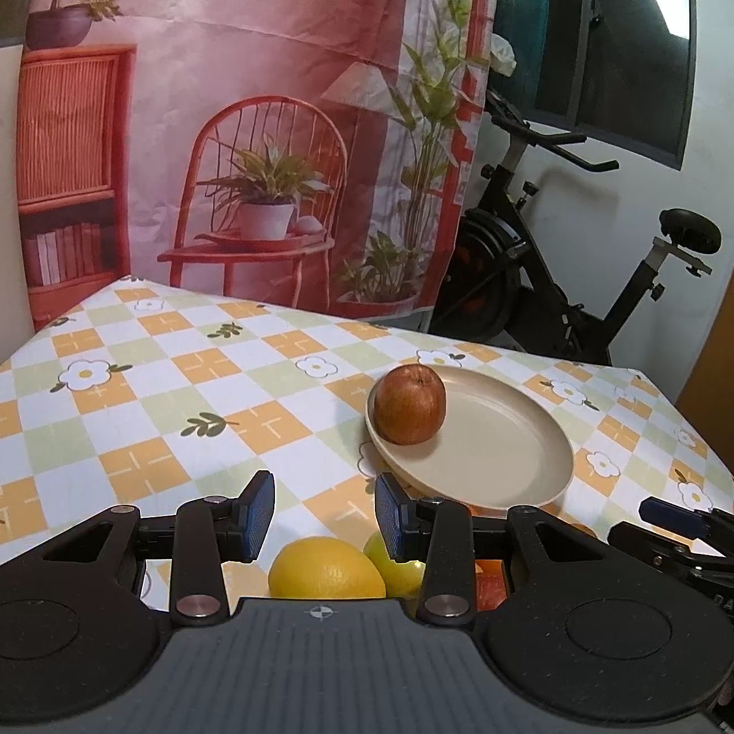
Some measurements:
**Question:** I'm about to grab the apple located at <410, 396>. How wide is it in cm?
**Answer:** about 5.8 cm

**Question:** Q: distance between the beige plate located at <498, 452> and the lemon located at <310, 567> in cm?
**Answer:** about 23.5 cm

